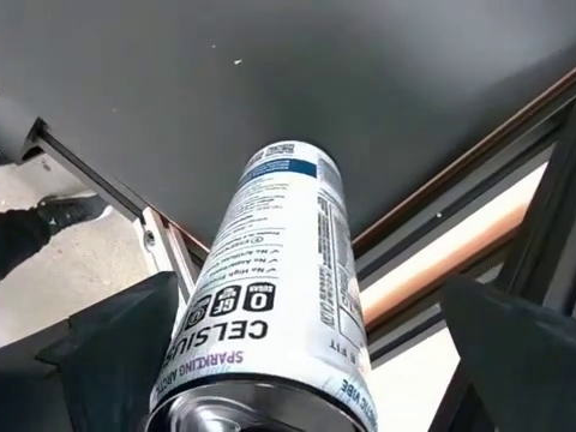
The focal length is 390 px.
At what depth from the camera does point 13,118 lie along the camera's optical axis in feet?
0.751

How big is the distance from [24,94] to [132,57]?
7.3 cm

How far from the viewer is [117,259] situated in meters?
1.322

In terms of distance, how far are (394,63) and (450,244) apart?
112 mm

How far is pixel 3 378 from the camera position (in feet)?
0.150

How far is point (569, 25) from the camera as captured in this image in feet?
0.599

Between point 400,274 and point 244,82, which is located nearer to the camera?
point 244,82

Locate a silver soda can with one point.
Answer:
(276,288)

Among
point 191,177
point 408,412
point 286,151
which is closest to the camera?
point 286,151

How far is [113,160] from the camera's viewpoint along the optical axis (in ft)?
0.772

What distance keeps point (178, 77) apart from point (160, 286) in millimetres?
153

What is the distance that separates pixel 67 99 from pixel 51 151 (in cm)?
3.9

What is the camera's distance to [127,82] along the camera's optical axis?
21.3 cm

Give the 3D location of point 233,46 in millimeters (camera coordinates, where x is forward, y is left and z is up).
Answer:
(200, 28, 88)

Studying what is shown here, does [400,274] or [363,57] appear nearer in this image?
[363,57]

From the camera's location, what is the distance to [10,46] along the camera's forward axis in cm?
20.9

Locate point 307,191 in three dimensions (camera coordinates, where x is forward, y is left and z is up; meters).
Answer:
(0.160, -0.008, 0.010)

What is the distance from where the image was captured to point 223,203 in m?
0.242
